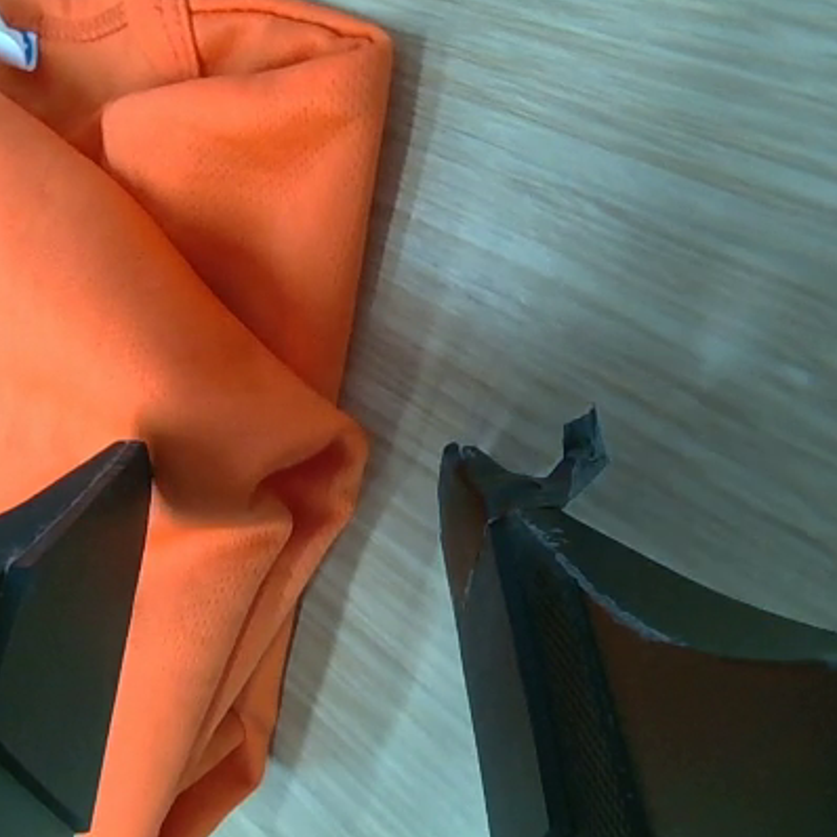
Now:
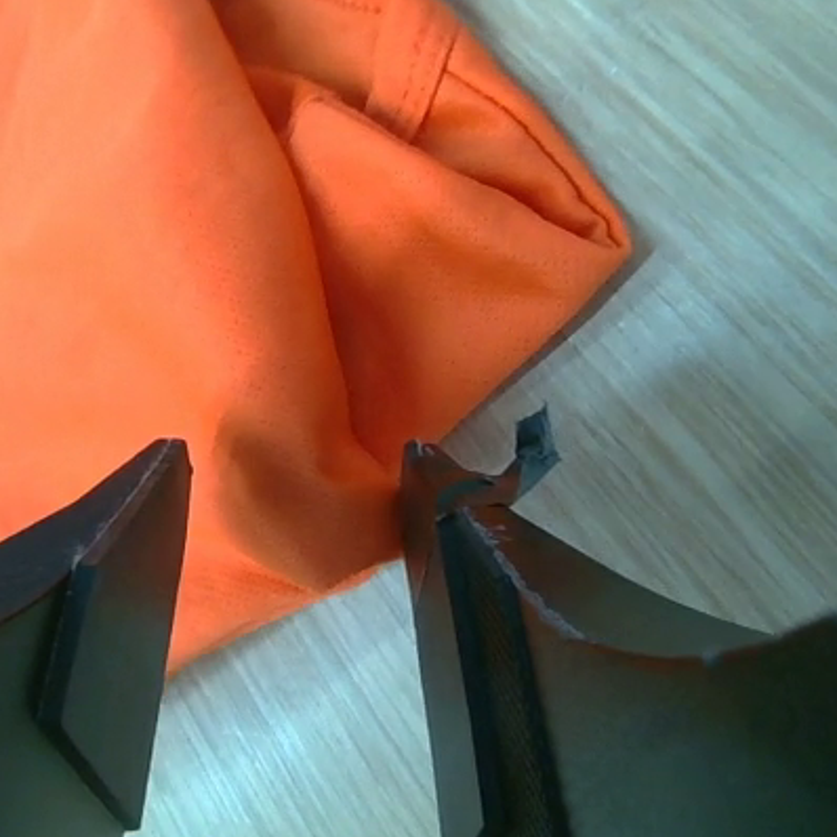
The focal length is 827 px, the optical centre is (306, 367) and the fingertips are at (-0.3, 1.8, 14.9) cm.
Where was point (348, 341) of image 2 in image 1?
[229, 290]
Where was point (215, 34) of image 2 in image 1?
[12, 110]
